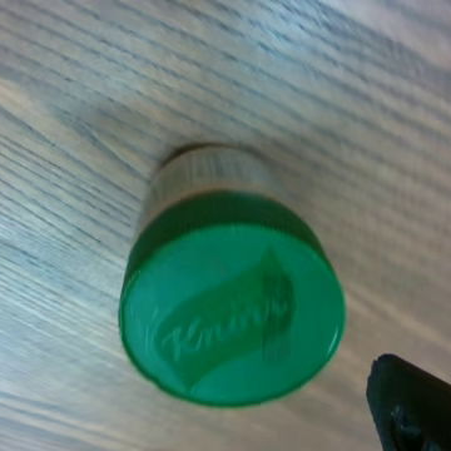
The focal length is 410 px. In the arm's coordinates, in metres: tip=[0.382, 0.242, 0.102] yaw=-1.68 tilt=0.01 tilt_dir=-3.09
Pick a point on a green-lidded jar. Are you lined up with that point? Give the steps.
Green-lidded jar: pixel (232, 307)
Where the gripper would land: (176, 329)
Error right in the image: about 0.014 m
Error up in the image: about 0.008 m
Image right, in the arm's axes = (cos(yaw), sin(yaw)) = (cos(-1.68), sin(-1.68)) = (-0.109, -0.994)
Image up, in the arm's axes = (-sin(yaw), cos(yaw)) = (0.994, -0.109)
Move = error right * image right + error up * image up = 0.014 * (-0.109, -0.994) + 0.008 * (0.994, -0.109) = (0.006, -0.015) m
Target = tip + move = (0.382, 0.242) + (0.006, -0.015) = (0.388, 0.227) m
Distance to move = sqrt(0.006^2 + (-0.015)^2) = 0.016 m
Lined up (within 0.02 m)? 0.016 < 0.02, so yes
